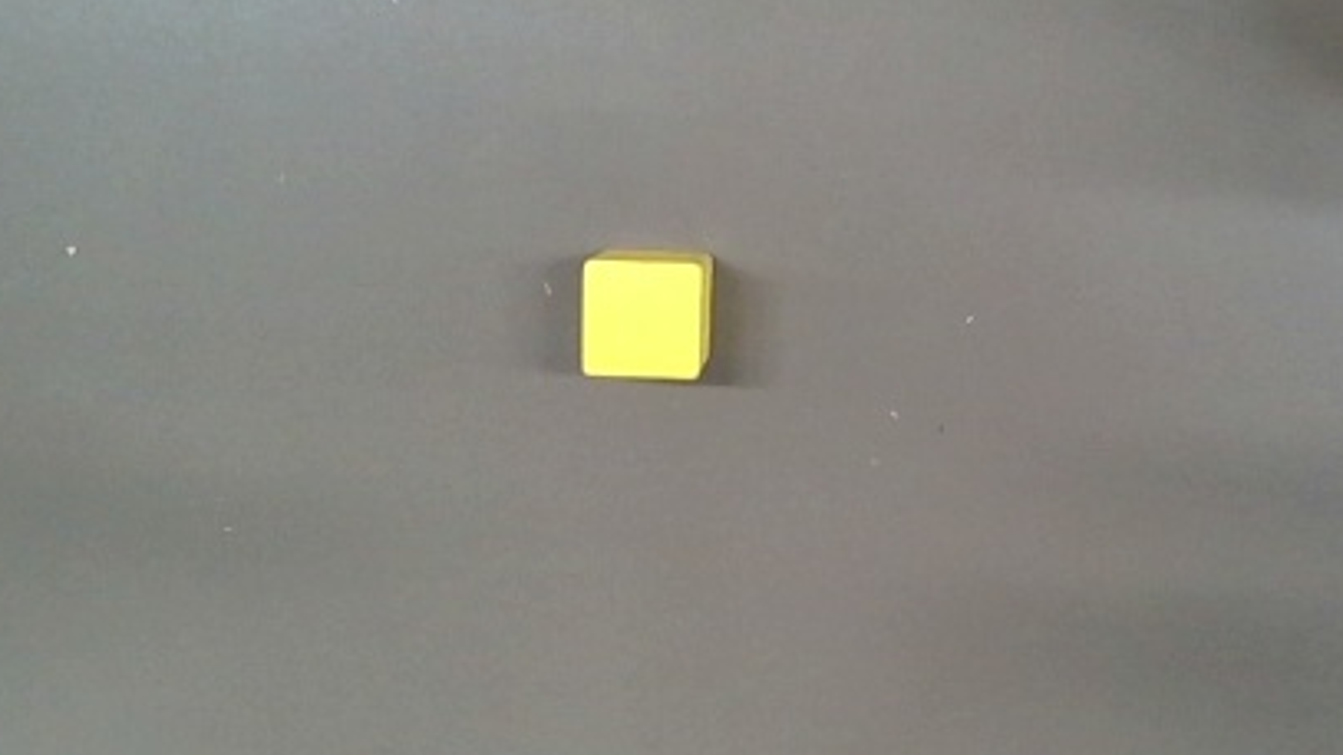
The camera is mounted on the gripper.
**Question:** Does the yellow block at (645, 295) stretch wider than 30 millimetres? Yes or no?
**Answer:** Yes

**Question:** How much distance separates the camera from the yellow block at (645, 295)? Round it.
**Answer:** Approximately 53 centimetres

